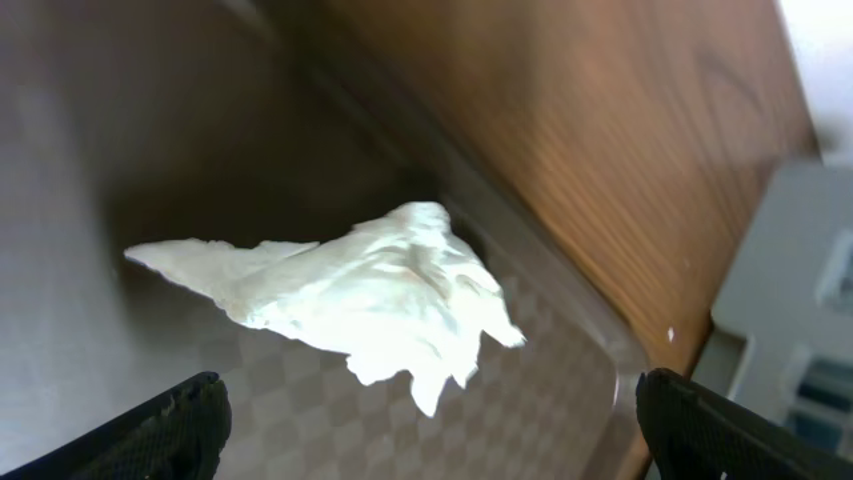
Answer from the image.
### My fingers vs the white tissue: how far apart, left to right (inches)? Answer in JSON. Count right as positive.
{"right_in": -0.5}

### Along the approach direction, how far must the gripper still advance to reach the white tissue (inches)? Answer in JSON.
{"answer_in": 1.8}

